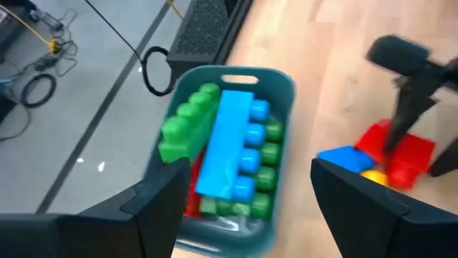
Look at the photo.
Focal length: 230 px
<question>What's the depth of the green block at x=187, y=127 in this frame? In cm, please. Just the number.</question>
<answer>23.4</answer>
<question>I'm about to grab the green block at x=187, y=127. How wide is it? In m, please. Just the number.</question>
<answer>0.041</answer>
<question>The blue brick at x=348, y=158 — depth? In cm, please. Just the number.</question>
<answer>25.0</answer>
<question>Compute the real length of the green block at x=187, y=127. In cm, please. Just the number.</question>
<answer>10.7</answer>
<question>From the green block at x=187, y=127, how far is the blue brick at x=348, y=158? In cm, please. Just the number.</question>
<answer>17.6</answer>
